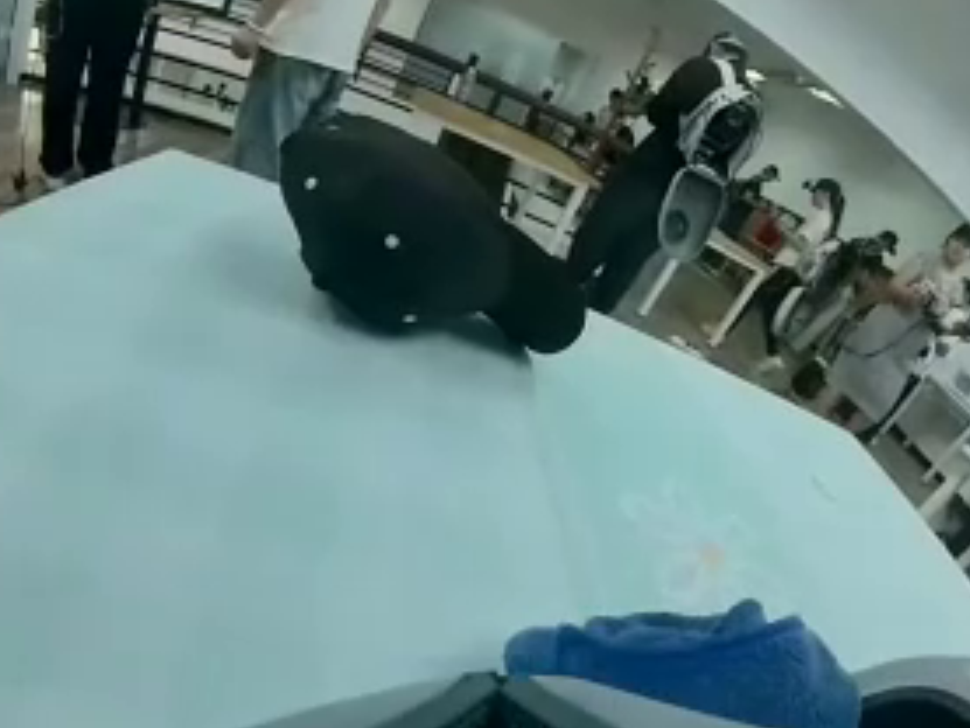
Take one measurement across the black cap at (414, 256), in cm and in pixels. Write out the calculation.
Actual size: about 12.3 cm
Edge pixels: (359, 312), (483, 189)
Apparent size = sqrt((483 - 359)^2 + (312 - 189)^2) = 175 px
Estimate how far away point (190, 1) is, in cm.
209.9
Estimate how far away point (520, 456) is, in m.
0.357
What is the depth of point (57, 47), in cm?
135.7
